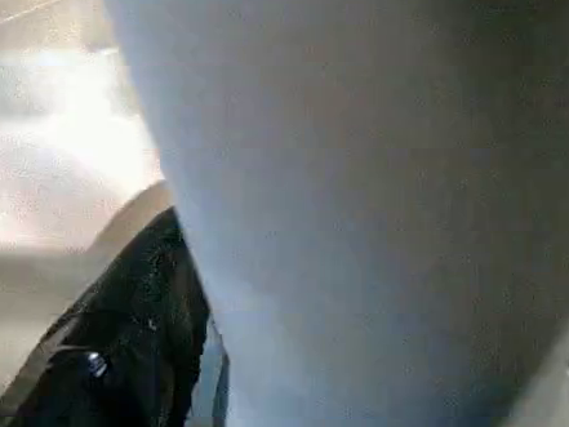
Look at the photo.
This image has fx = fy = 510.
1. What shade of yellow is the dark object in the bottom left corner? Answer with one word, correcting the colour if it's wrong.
Black
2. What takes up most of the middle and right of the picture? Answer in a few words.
A smooth, plain greyish surface
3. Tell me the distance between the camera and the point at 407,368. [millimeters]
62
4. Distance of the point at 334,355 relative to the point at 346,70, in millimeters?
36
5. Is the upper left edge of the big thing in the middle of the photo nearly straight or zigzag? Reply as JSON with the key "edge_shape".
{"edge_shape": "nearly straight"}
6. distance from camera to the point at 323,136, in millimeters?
46
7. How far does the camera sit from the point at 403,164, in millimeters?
47
